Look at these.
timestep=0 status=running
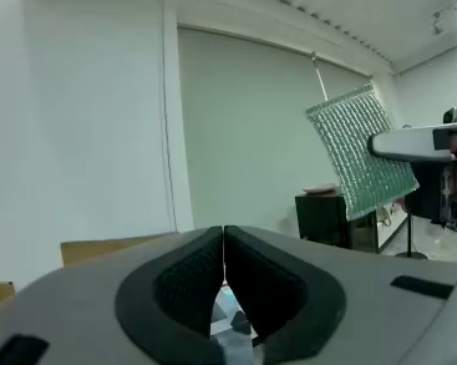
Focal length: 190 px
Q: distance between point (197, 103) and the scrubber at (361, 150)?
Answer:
~127 cm.
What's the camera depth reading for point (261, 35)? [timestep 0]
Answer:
~148 cm.
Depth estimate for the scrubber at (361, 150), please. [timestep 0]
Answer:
~17 cm.
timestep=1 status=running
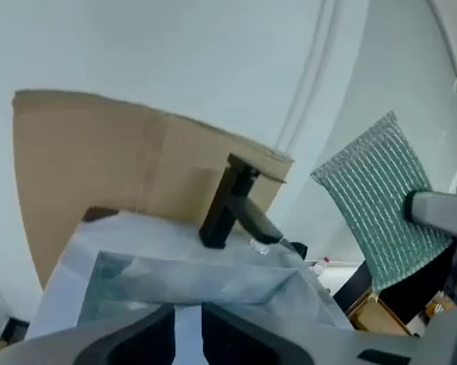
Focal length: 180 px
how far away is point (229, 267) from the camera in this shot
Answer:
~30 cm.
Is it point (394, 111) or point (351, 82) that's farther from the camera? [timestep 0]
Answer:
Point (394, 111).
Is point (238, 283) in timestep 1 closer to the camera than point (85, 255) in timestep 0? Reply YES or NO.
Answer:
YES.
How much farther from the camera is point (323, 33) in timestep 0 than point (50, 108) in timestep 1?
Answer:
153 cm.
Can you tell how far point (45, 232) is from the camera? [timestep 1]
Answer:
~27 cm.
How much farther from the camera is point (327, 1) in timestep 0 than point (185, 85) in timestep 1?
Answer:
104 cm.
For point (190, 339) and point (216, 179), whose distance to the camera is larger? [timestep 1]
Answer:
Point (216, 179).
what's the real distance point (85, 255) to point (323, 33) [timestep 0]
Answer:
~308 cm.
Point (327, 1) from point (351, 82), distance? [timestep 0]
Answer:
~129 cm.
